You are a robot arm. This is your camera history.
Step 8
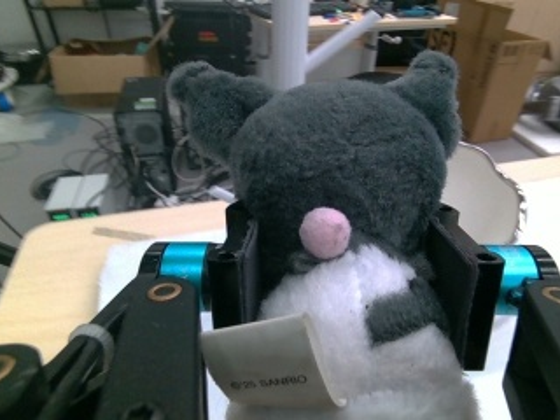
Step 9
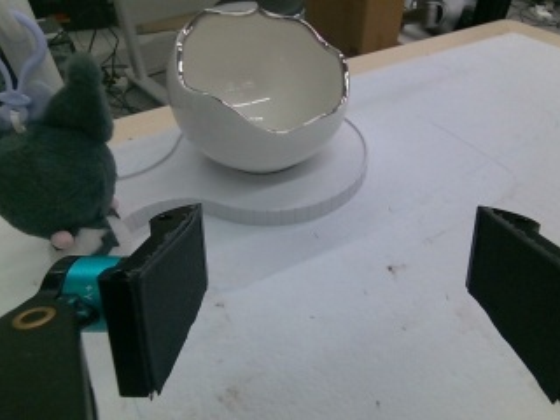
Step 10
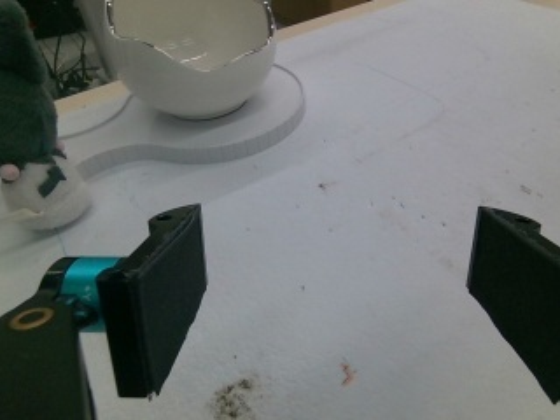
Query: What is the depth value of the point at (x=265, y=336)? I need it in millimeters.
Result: Close to 195 mm.
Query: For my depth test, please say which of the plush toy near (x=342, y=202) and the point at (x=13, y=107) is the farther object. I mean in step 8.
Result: Farther: the point at (x=13, y=107)
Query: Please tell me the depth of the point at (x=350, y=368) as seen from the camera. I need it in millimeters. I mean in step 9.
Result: I'd say 201 mm.
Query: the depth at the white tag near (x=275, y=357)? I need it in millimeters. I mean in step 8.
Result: I'd say 65 mm.
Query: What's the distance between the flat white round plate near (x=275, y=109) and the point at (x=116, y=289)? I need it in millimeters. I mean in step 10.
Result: I get 290 mm.
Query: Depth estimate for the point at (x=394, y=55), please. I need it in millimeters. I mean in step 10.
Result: It's 438 mm away.
